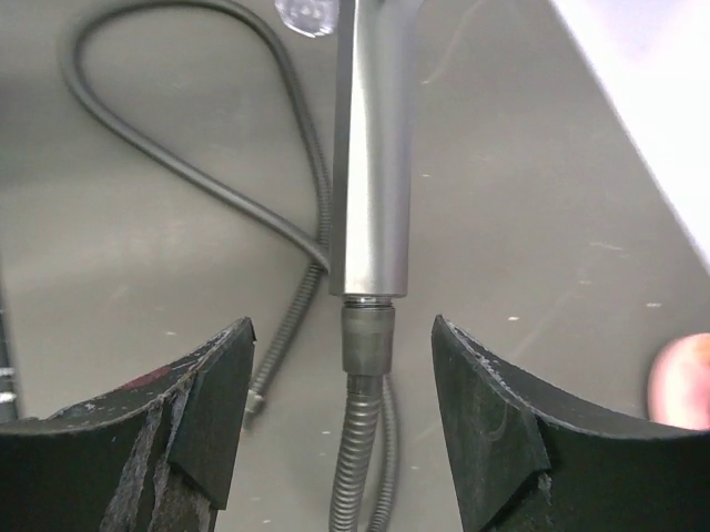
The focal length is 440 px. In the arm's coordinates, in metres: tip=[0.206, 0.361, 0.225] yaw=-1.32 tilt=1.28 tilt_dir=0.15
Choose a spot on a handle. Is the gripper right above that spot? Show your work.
Handle: at (374, 166)
Going straight down, the gripper lands at: (263, 394)
Gap right in the image ≈ 0.011 m
Gap up in the image ≈ 0.065 m
Image right, in the arm's axes = (cos(yaw), sin(yaw)) = (cos(-1.32), sin(-1.32)) = (0.248, -0.969)
Image up, in the arm's axes = (-sin(yaw), cos(yaw)) = (0.969, 0.248)
Move = gap right · image right + gap up · image up = 0.011 · (0.248, -0.969) + 0.065 · (0.969, 0.248) = (0.066, 0.005) m
New position = tip + move = (0.206, 0.361) + (0.066, 0.005) = (0.272, 0.366) m
Length of the move = √(0.066² + 0.005²) = 0.066 m
Lined up (within 0.02 m)? 0.066 ≥ 0.02, so no
